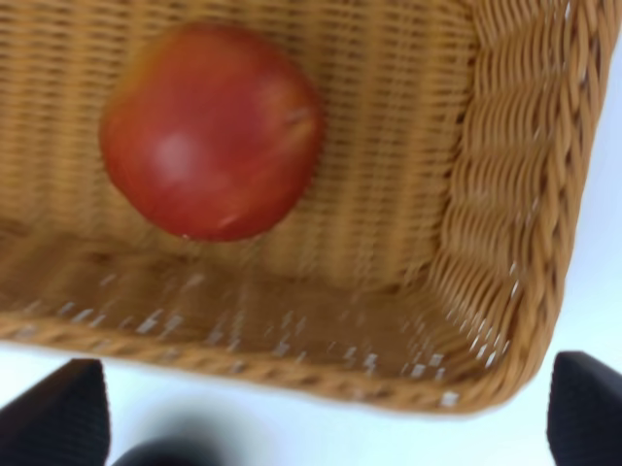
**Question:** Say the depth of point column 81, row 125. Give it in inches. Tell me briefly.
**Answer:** 10.2 in or so.

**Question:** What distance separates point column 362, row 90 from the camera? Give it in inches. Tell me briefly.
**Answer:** Depth: 10.0 in.

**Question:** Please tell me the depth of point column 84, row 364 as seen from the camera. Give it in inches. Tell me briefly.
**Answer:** Maybe 4.4 in.

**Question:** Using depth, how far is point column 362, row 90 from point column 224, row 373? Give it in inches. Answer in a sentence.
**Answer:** The distance is about 5.2 in.

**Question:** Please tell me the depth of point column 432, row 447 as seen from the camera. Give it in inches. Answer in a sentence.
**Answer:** The camera is 11.2 in from point column 432, row 447.

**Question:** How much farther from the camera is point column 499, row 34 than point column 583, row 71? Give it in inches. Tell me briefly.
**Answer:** Roughly 1.8 in farther from the camera.

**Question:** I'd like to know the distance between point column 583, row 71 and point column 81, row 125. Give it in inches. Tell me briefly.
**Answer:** About 7.9 in.

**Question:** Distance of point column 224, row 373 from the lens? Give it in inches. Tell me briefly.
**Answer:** Somewhere near 8.0 in.

